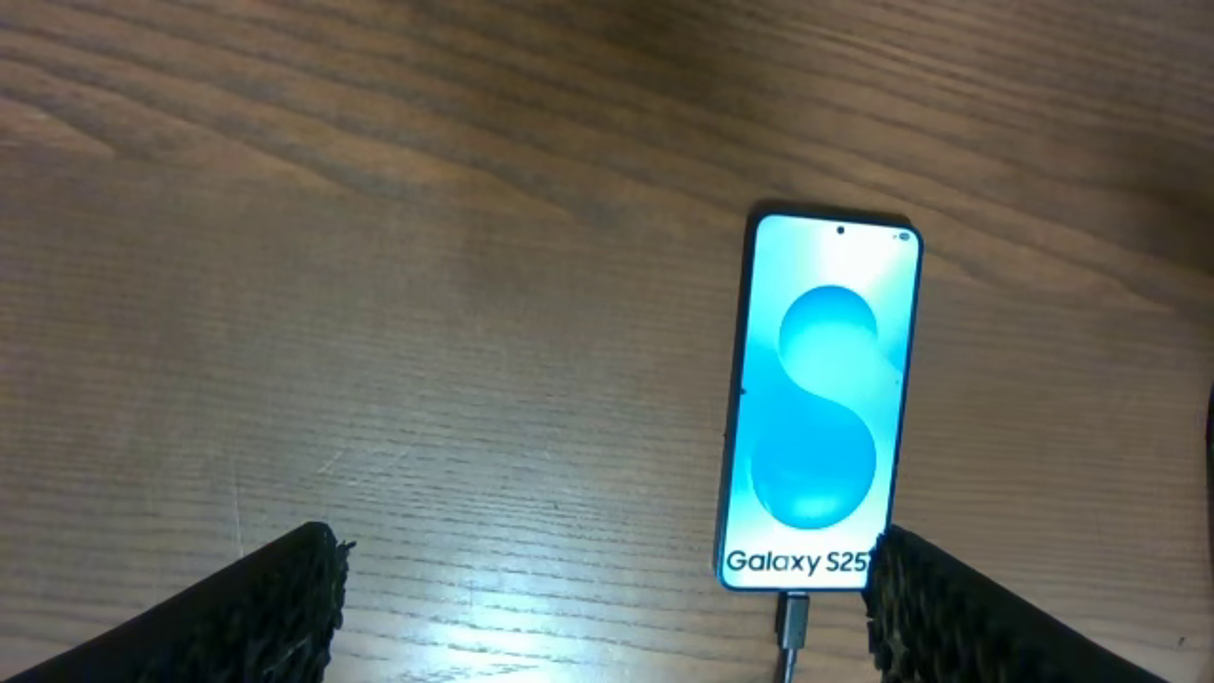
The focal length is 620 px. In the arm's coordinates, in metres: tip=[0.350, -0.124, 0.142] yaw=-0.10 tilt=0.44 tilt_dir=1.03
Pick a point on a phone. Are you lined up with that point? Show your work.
Phone: pixel (818, 397)
Where the gripper would land: (532, 402)
Error right in the image ≈ 0.117 m
Error up in the image ≈ 0.001 m
Image right, in the arm's axes = (cos(yaw), sin(yaw)) = (cos(-0.10), sin(-0.10)) = (0.995, -0.100)
Image up, in the arm's axes = (-sin(yaw), cos(yaw)) = (0.100, 0.995)
Move = error right × image right + error up × image up = 0.117 × (0.995, -0.100) + 0.001 × (0.100, 0.995) = (0.117, -0.011) m
Goal = tip + move = (0.350, -0.124) + (0.117, -0.011) = (0.467, -0.135) m
Distance to move = √(0.117² + (-0.011)²) = 0.118 m
Lined up (within 0.02 m)? 0.118 ≥ 0.02, so no
